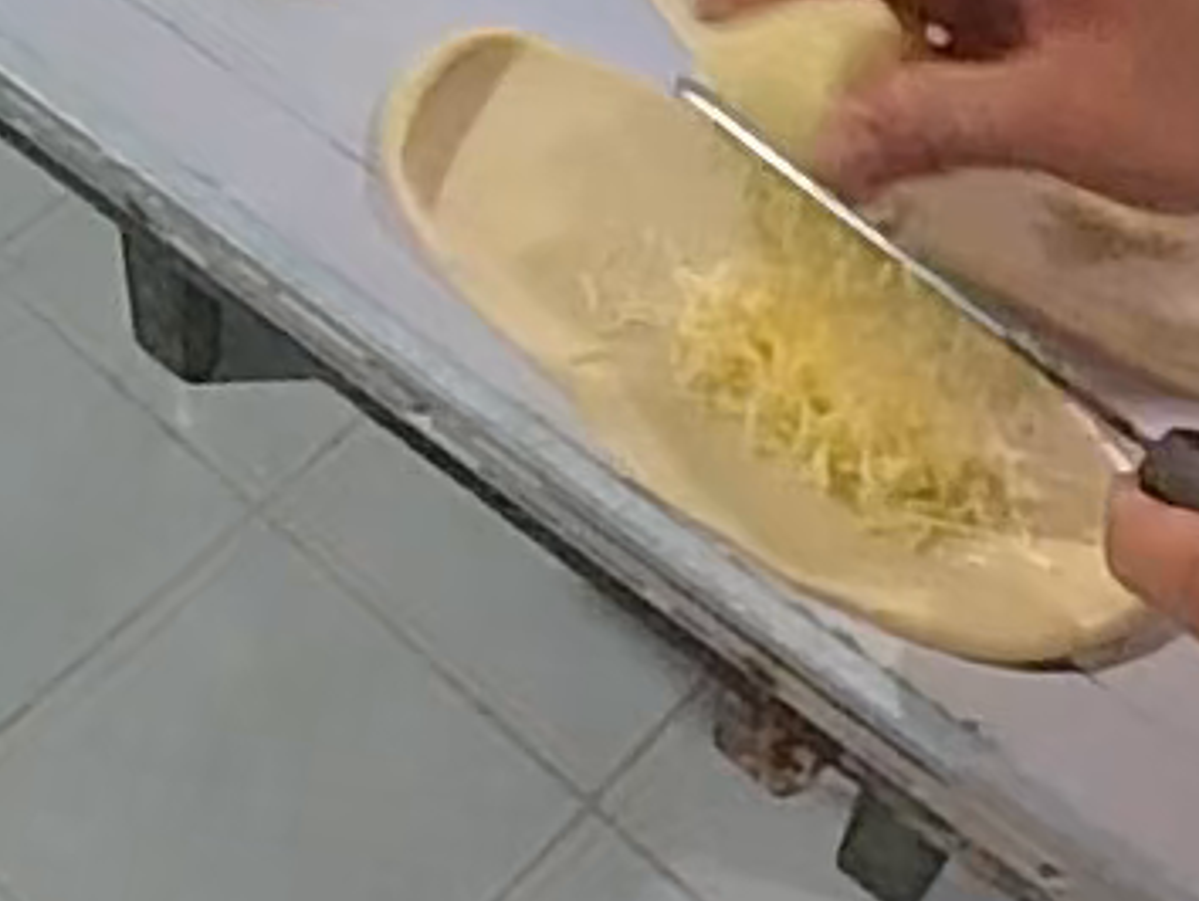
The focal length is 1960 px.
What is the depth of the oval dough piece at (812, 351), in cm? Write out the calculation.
Edge pixels: (395, 85), (1129, 658)
Actual size ≈ 21.4 cm
Apparent size = √((1129 - 395)² + (658 - 85)²) = 931 px
Depth = focal length × actual size / apparent size = 1960 × 21.4 / 931 = 45.1 cm
